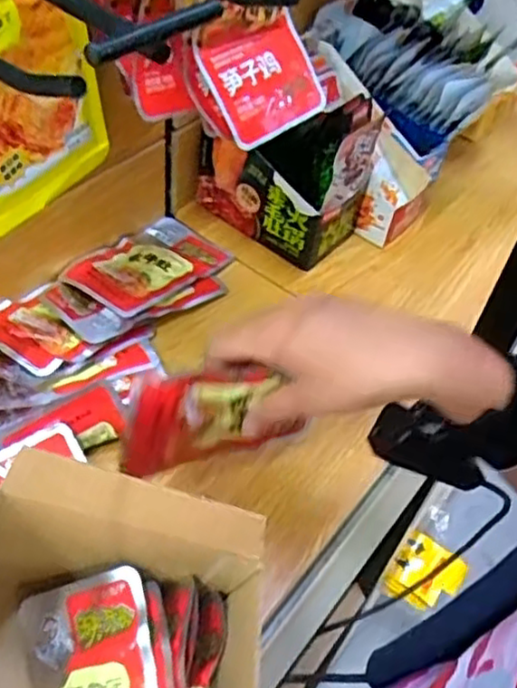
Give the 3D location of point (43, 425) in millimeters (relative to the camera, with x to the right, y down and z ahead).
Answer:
(-149, 56, 477)

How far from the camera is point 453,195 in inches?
29.49

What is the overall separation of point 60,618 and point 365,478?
23.6 cm

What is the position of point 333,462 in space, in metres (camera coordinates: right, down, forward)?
(0.057, 0.089, 0.526)

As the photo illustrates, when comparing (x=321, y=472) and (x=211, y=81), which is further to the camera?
(x=321, y=472)

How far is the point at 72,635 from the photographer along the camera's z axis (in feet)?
1.22

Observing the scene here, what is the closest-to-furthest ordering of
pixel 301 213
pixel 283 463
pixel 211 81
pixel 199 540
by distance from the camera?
pixel 199 540 < pixel 211 81 < pixel 283 463 < pixel 301 213

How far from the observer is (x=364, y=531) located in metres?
0.50

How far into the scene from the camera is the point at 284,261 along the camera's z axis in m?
0.66

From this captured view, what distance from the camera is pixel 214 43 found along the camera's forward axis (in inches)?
15.78

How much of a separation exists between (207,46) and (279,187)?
22.0 cm

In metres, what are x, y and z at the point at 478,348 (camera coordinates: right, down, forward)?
(0.117, 0.002, 0.371)

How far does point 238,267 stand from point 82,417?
0.23 m

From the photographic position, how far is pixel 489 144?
0.81m

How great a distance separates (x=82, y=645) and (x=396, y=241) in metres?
0.46

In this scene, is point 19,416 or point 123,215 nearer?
point 19,416

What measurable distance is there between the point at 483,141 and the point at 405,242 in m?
0.23

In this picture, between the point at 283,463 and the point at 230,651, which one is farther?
the point at 283,463

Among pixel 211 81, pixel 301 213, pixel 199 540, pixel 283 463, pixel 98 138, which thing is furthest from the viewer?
pixel 301 213

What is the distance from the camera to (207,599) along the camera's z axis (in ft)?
1.21

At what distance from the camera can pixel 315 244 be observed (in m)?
0.63

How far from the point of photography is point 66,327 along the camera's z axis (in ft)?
1.80

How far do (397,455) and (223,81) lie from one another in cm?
24.5
